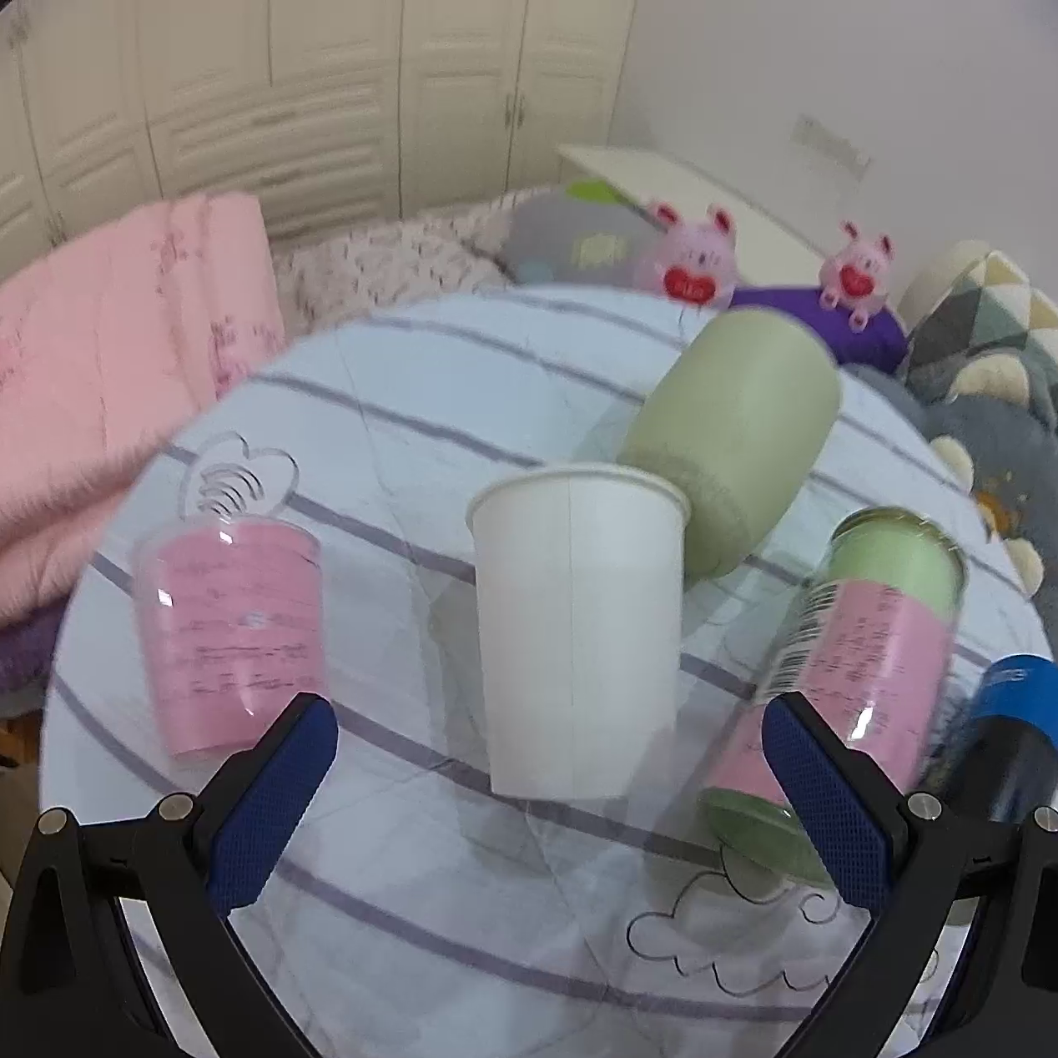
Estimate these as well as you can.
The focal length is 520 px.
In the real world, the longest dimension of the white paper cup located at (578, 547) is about 8.9 cm.
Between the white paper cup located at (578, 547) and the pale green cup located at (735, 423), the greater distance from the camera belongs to the pale green cup.
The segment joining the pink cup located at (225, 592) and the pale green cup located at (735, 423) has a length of 17.4 cm.
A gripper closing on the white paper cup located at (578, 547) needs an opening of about 5.8 cm.
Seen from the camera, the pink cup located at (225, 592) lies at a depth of 12.3 cm.
